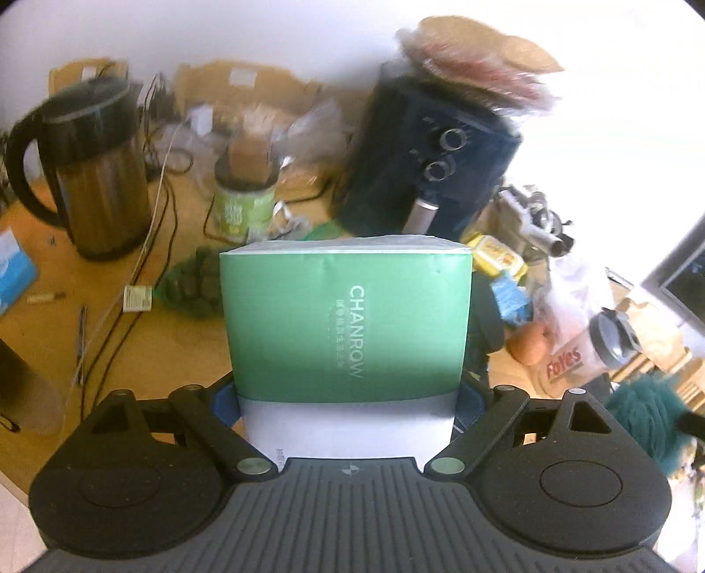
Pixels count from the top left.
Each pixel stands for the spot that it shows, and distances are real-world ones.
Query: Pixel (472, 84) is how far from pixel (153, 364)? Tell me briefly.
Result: Around 50.4 cm, point to point.
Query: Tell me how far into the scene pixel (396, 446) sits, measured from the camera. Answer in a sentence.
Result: Pixel (396, 446) sits about 10.4 cm away.
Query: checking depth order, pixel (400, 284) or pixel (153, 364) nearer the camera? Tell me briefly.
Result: Pixel (400, 284), I think.
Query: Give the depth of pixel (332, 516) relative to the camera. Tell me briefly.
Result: Depth: 4.6 cm.
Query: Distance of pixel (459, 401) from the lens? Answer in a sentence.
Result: It's 10.5 cm away.
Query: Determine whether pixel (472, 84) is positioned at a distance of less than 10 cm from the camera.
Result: No
